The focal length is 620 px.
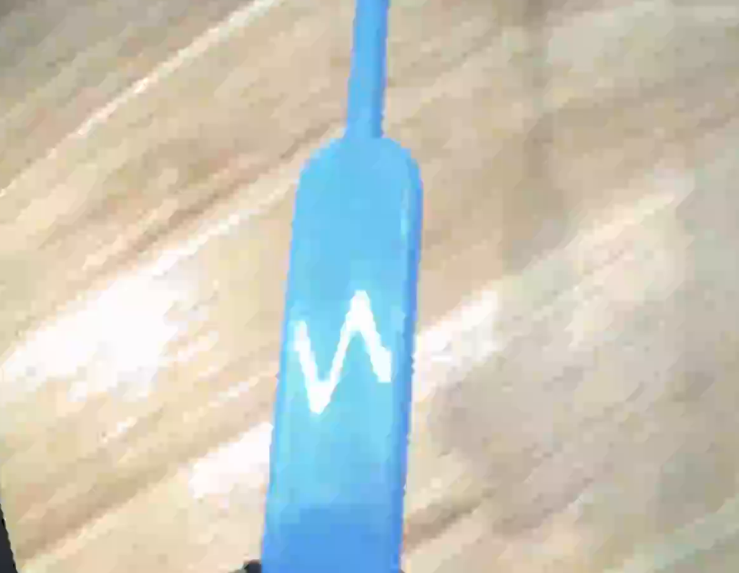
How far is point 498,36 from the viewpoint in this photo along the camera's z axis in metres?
0.247

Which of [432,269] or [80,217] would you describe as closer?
[432,269]

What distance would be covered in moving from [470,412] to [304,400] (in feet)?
0.338

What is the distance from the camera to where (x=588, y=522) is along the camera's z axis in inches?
7.14

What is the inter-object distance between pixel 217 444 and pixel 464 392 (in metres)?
0.090

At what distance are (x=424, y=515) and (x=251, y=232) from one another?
124mm

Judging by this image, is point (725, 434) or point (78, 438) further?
point (78, 438)

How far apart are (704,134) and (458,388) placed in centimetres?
12.2

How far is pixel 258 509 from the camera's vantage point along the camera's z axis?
20.3 cm

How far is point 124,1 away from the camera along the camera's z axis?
0.986 ft

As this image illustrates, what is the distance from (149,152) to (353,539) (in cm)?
21.3

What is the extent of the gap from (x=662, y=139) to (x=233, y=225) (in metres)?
0.158

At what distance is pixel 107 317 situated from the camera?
242 mm

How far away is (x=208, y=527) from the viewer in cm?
20.4

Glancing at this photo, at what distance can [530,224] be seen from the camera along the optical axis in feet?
0.716

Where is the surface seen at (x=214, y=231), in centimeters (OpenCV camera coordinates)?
(-6.0, -2.3, 24.4)

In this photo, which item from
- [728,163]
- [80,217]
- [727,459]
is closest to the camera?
[727,459]

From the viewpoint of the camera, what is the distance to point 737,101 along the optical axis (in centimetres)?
21.9

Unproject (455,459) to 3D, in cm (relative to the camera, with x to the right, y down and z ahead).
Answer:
(2.9, 5.4, 19.6)

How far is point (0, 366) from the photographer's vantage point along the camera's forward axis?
0.807 ft

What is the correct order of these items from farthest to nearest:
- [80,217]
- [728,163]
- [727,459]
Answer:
1. [80,217]
2. [728,163]
3. [727,459]

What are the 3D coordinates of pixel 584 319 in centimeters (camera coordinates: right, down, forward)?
(7.0, 0.9, 20.3)

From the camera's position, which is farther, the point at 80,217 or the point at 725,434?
the point at 80,217
